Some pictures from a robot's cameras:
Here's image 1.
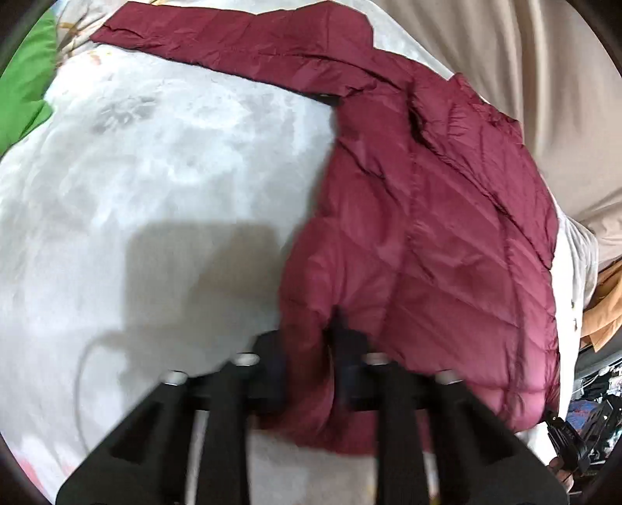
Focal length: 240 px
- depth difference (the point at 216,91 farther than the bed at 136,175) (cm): 5
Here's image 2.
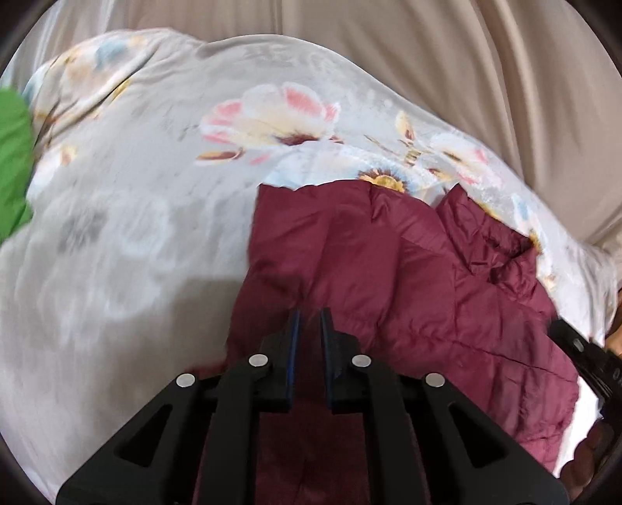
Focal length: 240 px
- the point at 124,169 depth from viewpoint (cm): 21
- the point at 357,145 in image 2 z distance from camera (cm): 30
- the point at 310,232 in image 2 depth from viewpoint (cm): 17
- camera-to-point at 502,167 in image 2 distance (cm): 35
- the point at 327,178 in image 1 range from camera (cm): 16
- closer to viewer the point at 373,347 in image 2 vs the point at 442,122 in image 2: point at 373,347 in image 2
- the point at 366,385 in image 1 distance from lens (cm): 7
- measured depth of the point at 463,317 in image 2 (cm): 16
